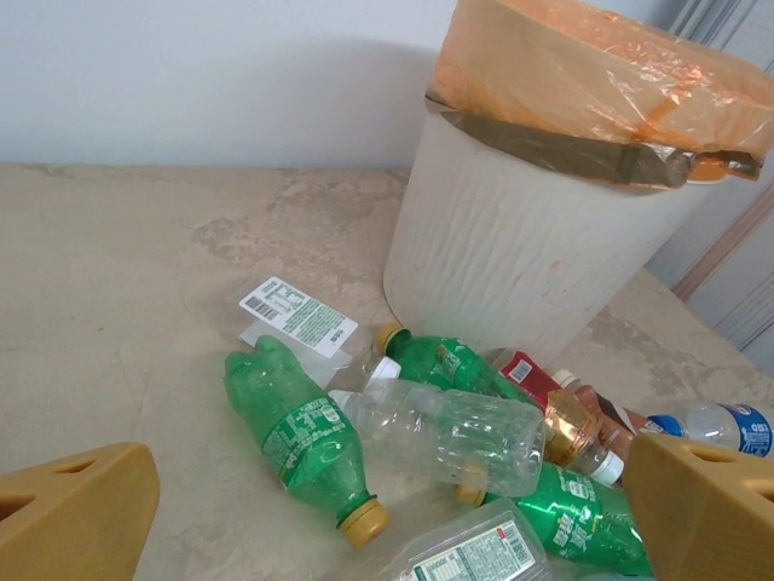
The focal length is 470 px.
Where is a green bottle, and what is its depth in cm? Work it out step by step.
Pixel: (296, 436)
Edge pixels: (249, 352), (370, 534)
Apparent span = sqrt((370 - 249)^2 + (534 - 352)^2) = 219 px
True span: about 15.0 cm
Depth = focal length * true span / apparent span = 470 * 15.0 / 219 = 32.2 cm
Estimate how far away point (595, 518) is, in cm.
31.9
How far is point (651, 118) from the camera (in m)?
0.28
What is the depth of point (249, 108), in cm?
60.7
